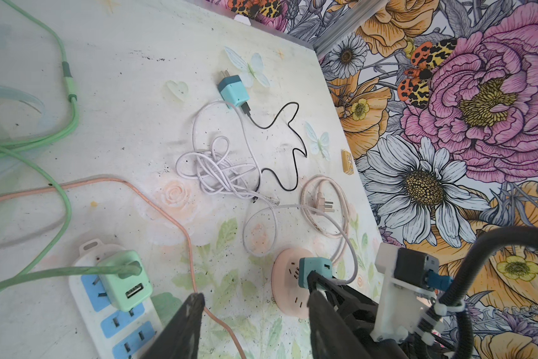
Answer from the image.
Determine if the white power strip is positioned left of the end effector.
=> Yes
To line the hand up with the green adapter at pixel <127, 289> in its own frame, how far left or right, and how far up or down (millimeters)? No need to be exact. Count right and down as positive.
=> -100, 57
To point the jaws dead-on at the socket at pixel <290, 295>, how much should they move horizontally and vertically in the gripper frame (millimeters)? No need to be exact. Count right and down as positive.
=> 56, 211
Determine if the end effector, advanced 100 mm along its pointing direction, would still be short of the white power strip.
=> No
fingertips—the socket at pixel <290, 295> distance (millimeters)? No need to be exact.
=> 274
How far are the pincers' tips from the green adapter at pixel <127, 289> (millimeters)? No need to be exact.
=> 128
